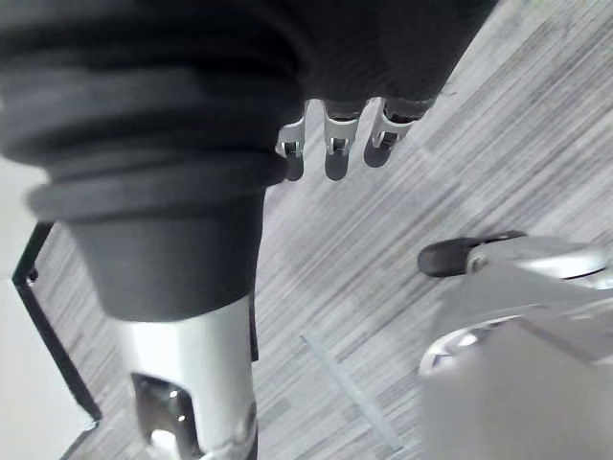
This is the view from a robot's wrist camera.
Compare the depth of the point at (x=311, y=336) and the point at (x=529, y=370); which is closer to the camera? Answer: The point at (x=529, y=370).
Compare the depth of the point at (x=511, y=366) and the point at (x=284, y=294); which is closer to the camera? Answer: The point at (x=511, y=366).
Compare the depth of the point at (x=332, y=234) and the point at (x=259, y=385); which is closer to the camera? Answer: The point at (x=332, y=234).
How far away does the point at (x=100, y=363) sit from the point where this was shot? Answer: Approximately 101.4 centimetres.
